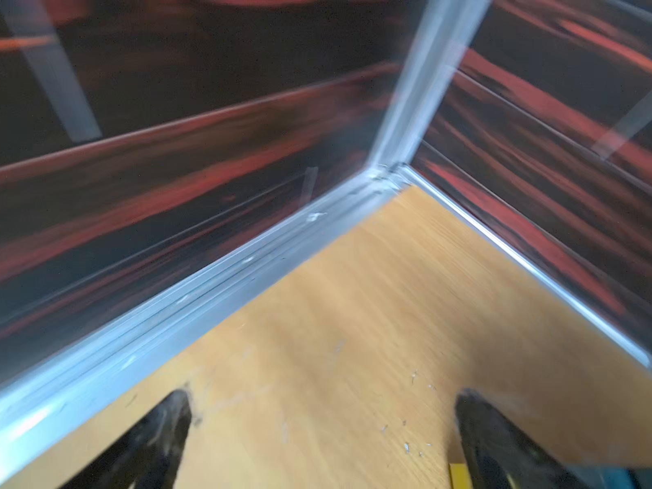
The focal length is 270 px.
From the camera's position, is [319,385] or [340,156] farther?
[340,156]

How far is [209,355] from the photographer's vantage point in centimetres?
26.0

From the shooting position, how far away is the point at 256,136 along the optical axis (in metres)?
0.275

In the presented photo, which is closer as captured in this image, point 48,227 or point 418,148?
point 48,227

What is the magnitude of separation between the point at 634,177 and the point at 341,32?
0.362 meters

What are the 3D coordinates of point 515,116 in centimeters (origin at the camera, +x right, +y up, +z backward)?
(24.7, 15.7, -37.2)

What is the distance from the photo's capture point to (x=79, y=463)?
0.660 ft

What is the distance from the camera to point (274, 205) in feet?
1.215

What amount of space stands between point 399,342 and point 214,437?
0.668 ft

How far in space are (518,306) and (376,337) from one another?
219 millimetres

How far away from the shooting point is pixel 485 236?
1.492 ft

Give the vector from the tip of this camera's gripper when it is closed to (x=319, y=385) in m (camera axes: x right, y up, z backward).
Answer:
(-0.002, -0.079, -0.174)

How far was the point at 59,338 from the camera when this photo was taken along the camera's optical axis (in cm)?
24.3

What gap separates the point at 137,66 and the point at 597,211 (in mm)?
508

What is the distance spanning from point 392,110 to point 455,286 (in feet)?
0.917

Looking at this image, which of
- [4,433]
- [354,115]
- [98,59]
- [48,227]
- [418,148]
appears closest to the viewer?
[98,59]

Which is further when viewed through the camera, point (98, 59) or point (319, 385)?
point (319, 385)

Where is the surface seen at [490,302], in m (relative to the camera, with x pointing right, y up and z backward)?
(0.220, -0.073, -0.379)

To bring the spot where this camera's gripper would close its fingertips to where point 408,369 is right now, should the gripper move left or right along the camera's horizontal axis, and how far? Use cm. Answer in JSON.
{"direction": "right", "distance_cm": 9.2}

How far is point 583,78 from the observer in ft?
1.033

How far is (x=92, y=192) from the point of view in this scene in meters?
0.189

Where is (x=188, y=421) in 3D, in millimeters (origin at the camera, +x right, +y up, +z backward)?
(-49, -59, -94)

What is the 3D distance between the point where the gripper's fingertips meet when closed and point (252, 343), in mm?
199

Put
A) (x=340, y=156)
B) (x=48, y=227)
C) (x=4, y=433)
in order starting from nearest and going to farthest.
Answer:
(x=48, y=227)
(x=4, y=433)
(x=340, y=156)

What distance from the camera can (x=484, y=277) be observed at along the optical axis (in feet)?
1.323

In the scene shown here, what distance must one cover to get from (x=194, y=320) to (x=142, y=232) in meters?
0.101

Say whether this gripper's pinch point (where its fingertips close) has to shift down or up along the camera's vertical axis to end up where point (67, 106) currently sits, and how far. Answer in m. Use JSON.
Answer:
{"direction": "up", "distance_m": 0.127}
